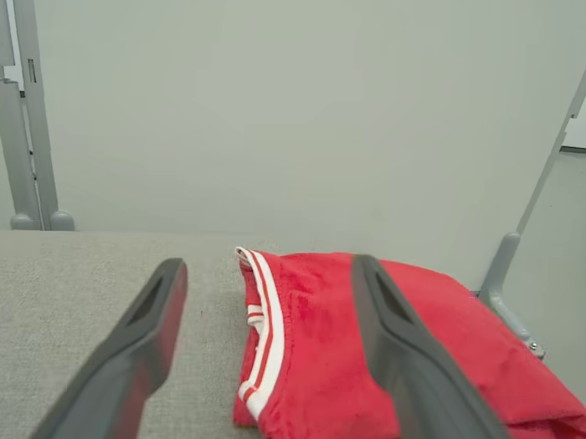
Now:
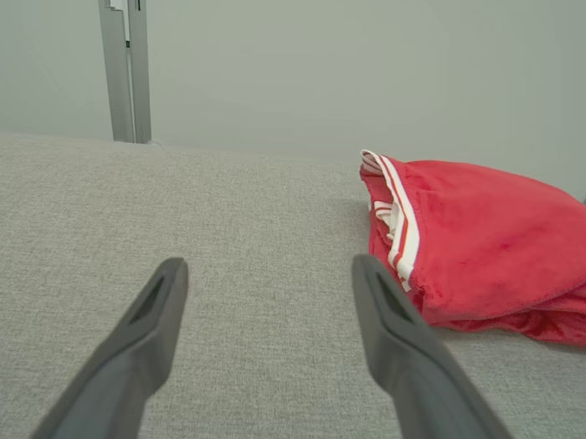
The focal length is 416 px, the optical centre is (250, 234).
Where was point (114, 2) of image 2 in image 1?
[8, 73]
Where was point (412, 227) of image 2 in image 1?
[277, 343]
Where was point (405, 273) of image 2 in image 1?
[257, 409]
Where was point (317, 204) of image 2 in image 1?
[197, 302]
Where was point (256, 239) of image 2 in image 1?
hidden
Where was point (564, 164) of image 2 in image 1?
[475, 213]
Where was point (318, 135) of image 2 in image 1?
[234, 198]
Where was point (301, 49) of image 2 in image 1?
[209, 116]
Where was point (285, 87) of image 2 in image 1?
[196, 153]
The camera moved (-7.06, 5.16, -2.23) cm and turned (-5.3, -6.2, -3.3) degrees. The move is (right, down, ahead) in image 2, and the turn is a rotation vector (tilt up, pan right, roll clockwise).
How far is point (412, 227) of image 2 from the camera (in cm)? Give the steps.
Same point in image 1: (277, 343)
Lens distortion: small
With the camera's turn undone = (277, 343) rotated by (5.3, 6.2, 3.3) degrees = (317, 306)
Shift in x = 317 - 412 = -95 px
Pixels from centre = 317 - 250 = 67 px
Depth = (focal length * move right - pixels from centre * move ahead) / shift = (416 * (-7.06) - 67 * (-2.23)) / (-95) = (-2936.96 - (-149.41)) / (-95) = -2787.55 / (-95) = 29.3 cm
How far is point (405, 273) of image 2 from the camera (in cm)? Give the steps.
Same point in image 1: (257, 409)
Lens distortion: small
With the camera's turn undone = (257, 409) rotated by (5.3, 6.2, 3.3) degrees = (293, 368)
Shift in x = 293 - 405 = -112 px
Pixels from centre = 293 - 250 = 43 px
Depth = (focal length * move right - pixels from centre * move ahead) / shift = (416 * (-7.06) - 43 * (-2.23)) / (-112) = (-2936.96 - (-95.89)) / (-112) = -2841.07 / (-112) = 25.4 cm
